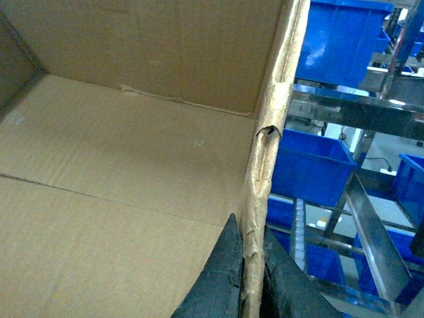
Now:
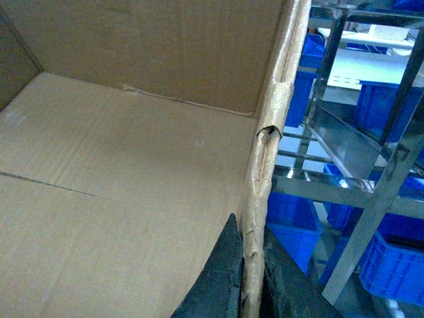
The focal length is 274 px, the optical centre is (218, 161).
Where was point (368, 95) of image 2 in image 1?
[405, 172]
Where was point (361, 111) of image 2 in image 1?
[397, 183]
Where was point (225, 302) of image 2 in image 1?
on the gripper
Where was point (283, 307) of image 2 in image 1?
on the gripper
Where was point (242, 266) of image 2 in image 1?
on the gripper
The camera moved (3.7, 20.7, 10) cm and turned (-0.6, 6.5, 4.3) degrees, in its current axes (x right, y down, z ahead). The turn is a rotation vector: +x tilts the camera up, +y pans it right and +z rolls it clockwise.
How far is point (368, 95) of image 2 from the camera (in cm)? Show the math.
In image 1: (405, 172)
Lens distortion: small
Without the rotation = (405, 172) rotated by (0.6, -6.5, -4.3) degrees = (363, 156)
Disparity in y = 156 − 95 = 61 px
Pixels from centre = 156 − 161 = -5 px
Depth = (focal length × move down − pixels from centre × move ahead) ÷ disparity = (274 × 20.7 − (-5) × 10) ÷ 61 = (5671.8 − (-50)) ÷ 61 = 5721.8 ÷ 61 = 93.8 cm
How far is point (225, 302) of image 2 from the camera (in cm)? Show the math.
In image 1: it moves with the camera, so can't triangulate
Depth ≈ 6.2 cm
